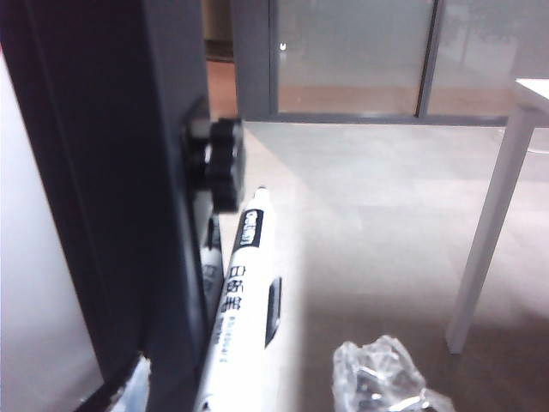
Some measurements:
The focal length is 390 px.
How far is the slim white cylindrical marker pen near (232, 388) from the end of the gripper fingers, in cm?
~0.8 centimetres.

